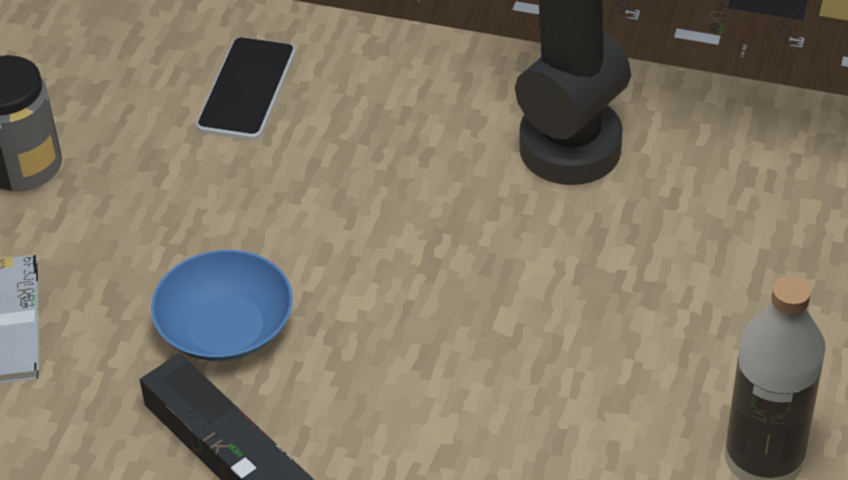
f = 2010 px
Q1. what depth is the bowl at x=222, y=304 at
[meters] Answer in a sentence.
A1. The camera sees the bowl at x=222, y=304 at a depth of 1.88 m.

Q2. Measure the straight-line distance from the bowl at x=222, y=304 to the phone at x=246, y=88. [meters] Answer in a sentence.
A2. The segment joining the bowl at x=222, y=304 and the phone at x=246, y=88 has a length of 0.29 m.

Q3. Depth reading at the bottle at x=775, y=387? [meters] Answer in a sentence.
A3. From the viewpoint of this photo, the bottle at x=775, y=387 is 1.63 m away.

